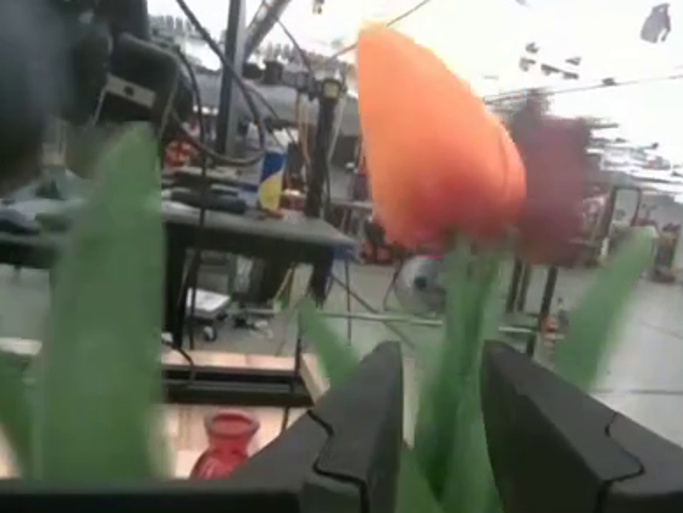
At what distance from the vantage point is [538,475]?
2.91 inches

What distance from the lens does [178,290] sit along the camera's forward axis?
1206 mm

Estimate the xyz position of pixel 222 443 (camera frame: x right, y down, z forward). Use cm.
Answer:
(-7.8, 12.3, 38.0)

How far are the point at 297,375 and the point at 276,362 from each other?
54 millimetres

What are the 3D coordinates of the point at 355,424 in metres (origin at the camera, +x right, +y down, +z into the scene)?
(0.002, 0.021, 0.071)

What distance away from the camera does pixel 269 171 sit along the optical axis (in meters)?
1.483

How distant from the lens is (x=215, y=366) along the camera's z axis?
2.408ft

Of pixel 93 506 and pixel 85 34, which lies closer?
pixel 93 506

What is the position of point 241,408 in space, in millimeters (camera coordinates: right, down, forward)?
(-114, 175, 663)

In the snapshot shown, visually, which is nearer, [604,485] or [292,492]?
[292,492]

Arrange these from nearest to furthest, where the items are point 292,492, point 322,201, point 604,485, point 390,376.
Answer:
1. point 292,492
2. point 604,485
3. point 390,376
4. point 322,201

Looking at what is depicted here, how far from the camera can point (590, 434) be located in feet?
0.217

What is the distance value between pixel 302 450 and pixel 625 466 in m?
0.035

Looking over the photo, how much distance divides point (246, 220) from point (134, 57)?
92.2cm

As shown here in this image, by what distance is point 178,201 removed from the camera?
133.5 cm

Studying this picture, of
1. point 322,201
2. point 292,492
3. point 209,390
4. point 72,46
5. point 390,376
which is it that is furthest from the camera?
point 322,201

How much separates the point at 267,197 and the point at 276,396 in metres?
0.871

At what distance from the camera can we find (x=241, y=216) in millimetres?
1332

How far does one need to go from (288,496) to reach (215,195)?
1445mm

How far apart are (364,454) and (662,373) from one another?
15.168 feet

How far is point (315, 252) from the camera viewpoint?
1.220 meters

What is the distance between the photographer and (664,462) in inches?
2.29

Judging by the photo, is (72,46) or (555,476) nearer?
(555,476)
